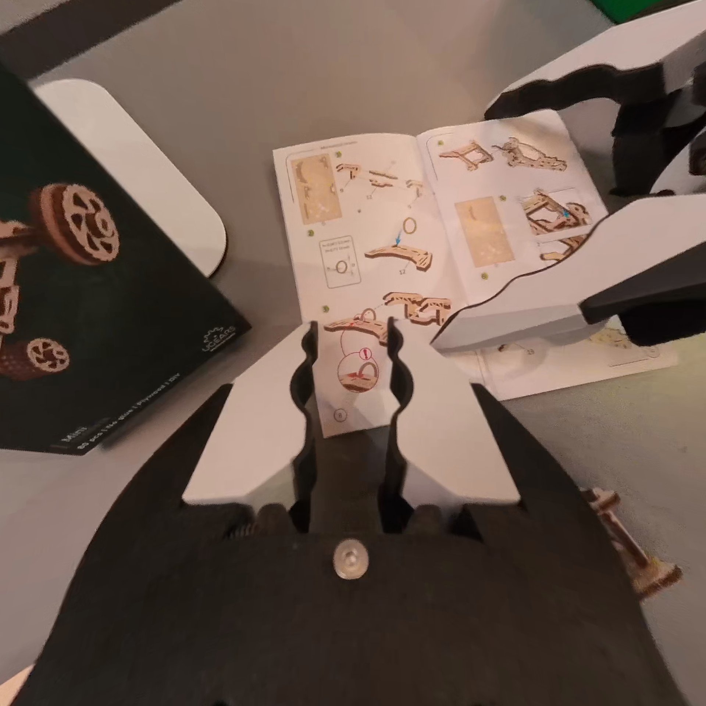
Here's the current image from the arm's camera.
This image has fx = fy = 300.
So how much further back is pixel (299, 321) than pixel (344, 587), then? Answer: Roughly 4.3 in.
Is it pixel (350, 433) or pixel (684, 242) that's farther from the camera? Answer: Pixel (350, 433).
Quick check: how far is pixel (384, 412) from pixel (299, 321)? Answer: Roughly 2.5 in.
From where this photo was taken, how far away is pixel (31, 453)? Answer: Roughly 5.4 in.
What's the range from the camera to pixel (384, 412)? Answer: Roughly 5.7 in.
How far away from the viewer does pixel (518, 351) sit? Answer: Roughly 5.9 in.
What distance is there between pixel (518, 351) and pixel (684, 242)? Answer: Roughly 2.9 in.
